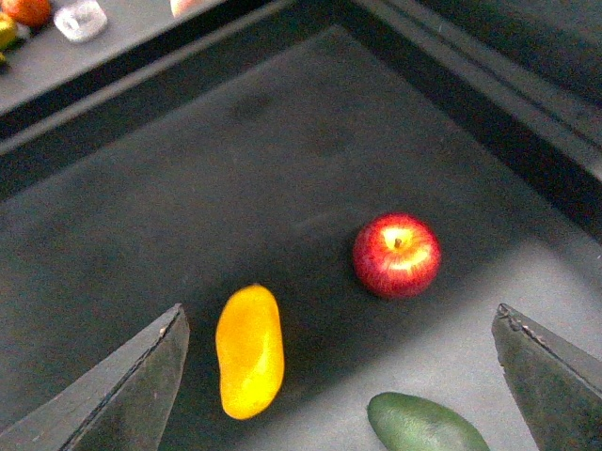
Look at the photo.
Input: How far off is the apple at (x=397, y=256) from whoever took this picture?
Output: 33.0 centimeters
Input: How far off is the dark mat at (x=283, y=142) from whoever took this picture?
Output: 50.4 centimeters
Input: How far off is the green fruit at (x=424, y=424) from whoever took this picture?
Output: 28.0 centimeters
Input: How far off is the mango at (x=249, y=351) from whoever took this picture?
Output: 33.2 centimeters
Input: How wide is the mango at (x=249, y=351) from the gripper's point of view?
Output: 6.1 centimeters
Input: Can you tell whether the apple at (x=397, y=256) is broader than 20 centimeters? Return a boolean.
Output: False
